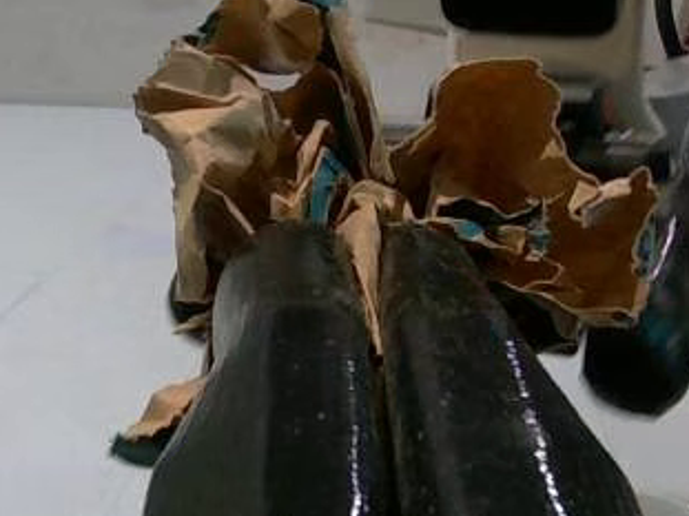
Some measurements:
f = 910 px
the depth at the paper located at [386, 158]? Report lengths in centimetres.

12.4 cm

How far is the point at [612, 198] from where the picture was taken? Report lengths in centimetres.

12.0 cm

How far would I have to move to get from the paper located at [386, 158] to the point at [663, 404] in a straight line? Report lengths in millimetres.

94 mm

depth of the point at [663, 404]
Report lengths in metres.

0.185 m

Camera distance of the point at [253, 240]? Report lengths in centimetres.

9.9 cm

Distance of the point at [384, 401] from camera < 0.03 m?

no

